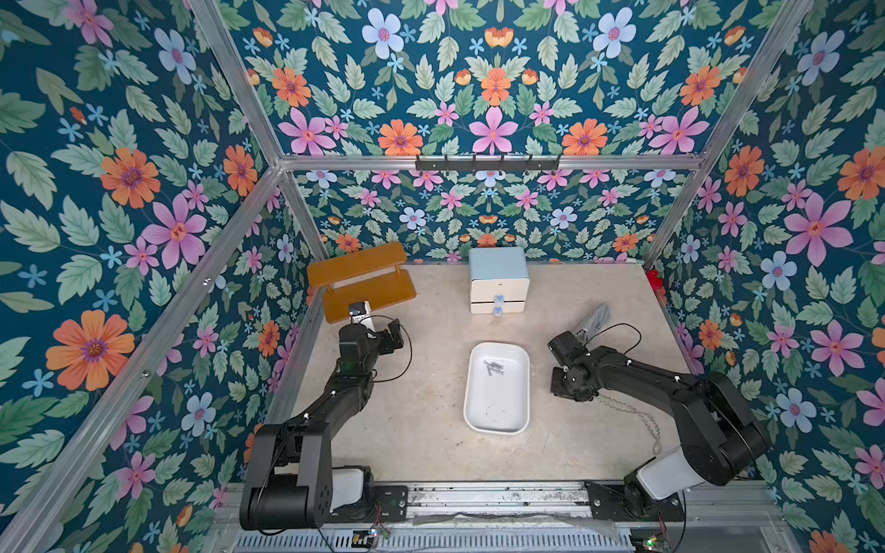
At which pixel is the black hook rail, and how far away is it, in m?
(446, 164), 0.933 m
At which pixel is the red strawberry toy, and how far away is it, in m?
(656, 282), 1.182 m
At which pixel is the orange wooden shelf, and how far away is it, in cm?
(398, 286), 116.1 cm
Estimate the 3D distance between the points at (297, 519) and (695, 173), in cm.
119.0
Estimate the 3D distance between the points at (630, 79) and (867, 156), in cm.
46.5
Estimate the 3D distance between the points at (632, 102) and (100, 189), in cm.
107.8
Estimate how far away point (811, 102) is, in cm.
67.0
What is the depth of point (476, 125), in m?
0.885
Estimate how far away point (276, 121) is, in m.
0.876
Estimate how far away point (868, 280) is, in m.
0.581
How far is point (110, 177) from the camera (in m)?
0.537
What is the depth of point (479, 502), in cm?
76.3
